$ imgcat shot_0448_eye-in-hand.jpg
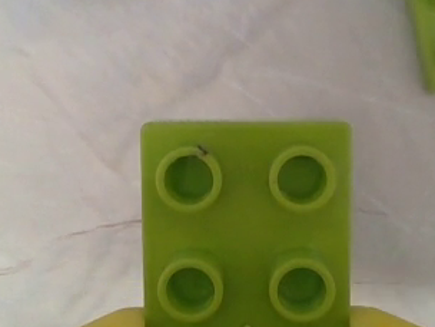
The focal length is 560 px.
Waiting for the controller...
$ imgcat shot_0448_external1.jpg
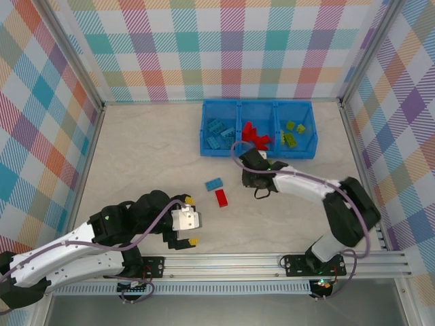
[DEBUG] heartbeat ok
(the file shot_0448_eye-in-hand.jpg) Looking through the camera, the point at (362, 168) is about 0.140 m away.
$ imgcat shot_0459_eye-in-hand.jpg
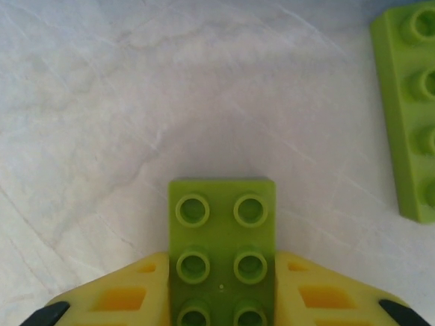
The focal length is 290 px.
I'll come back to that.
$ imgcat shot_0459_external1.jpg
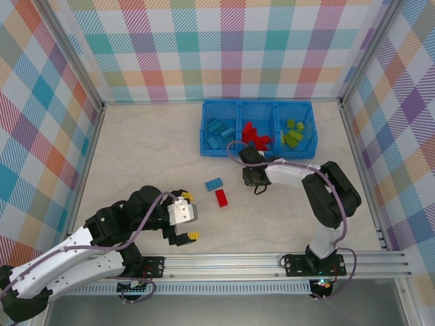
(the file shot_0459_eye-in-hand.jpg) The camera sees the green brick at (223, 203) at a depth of 0.083 m.
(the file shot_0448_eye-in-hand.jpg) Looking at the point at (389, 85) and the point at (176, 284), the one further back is the point at (389, 85).
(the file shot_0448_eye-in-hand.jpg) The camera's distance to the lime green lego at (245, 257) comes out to 0.084 m.
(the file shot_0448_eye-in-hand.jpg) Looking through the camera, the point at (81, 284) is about 0.154 m away.
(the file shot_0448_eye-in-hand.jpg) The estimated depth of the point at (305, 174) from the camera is 0.082 m.
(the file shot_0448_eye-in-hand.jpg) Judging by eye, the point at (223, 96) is 0.146 m from the camera.
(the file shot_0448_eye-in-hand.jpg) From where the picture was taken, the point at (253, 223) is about 0.083 m away.
